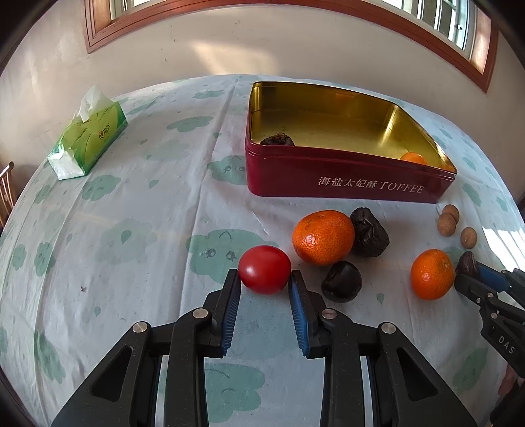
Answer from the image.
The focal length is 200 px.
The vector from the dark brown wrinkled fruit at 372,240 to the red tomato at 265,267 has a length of 0.076 m.
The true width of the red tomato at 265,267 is 0.029 m.
